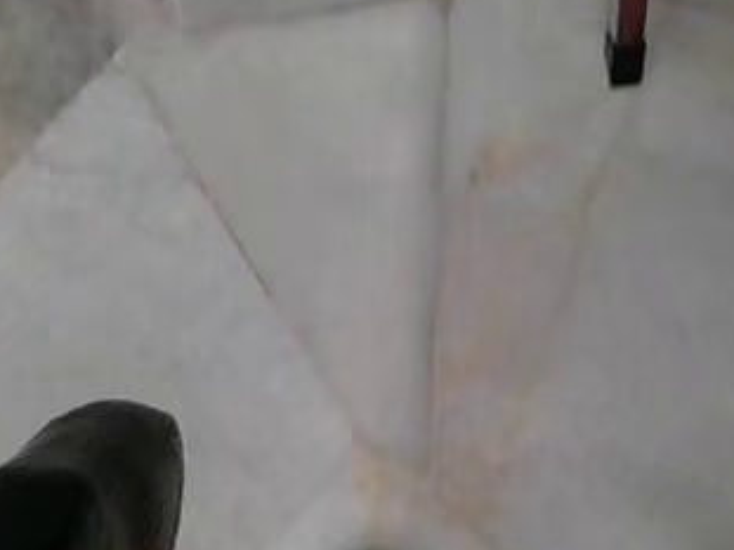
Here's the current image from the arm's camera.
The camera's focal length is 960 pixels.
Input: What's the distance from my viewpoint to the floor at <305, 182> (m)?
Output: It's roughly 0.689 m from the lens.
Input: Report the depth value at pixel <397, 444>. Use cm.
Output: It's about 65.6 cm away.
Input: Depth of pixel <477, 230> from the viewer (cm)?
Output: Roughly 67.6 cm.
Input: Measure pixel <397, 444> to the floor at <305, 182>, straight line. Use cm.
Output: Straight line: 19.8 cm.
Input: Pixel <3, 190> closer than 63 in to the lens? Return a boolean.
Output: true
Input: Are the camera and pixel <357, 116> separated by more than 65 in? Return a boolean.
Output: false
